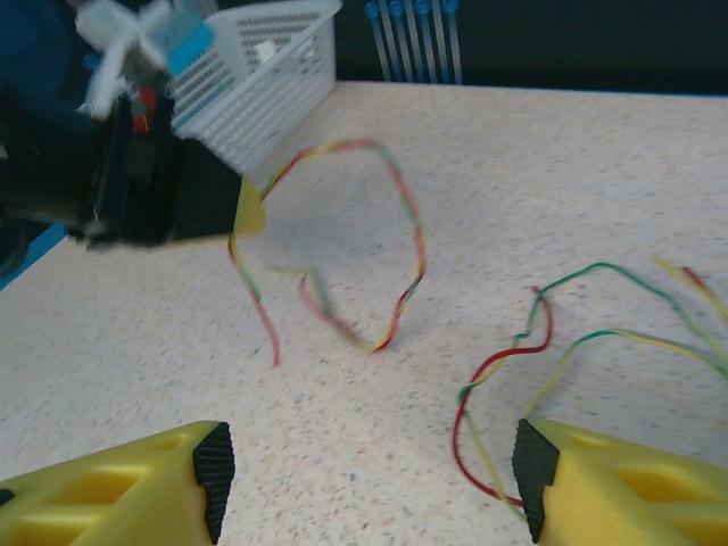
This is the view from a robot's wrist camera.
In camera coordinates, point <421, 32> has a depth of 546 millimeters.
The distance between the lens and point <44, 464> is 352 millimeters.
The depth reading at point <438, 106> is 530 millimeters.
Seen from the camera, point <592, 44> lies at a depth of 454 millimeters.
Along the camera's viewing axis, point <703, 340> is 272 millimeters out.
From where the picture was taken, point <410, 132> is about 511 millimeters away.
